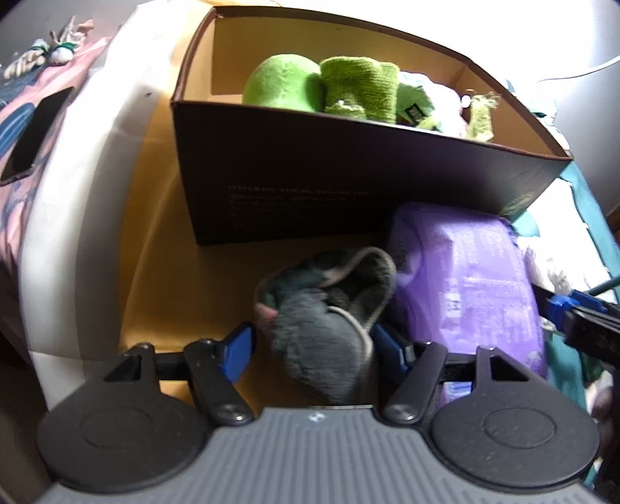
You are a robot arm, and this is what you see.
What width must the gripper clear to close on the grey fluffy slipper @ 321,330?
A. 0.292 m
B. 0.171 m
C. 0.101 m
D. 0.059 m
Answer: D.
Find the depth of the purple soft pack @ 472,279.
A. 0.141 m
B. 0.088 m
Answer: A.
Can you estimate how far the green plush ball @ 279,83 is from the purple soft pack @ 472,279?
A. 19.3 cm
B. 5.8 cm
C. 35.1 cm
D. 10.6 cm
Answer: A.
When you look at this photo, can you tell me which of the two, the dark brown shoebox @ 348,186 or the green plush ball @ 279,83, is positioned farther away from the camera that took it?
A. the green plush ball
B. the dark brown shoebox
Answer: A.
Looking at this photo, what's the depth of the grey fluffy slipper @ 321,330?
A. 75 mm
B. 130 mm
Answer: B.
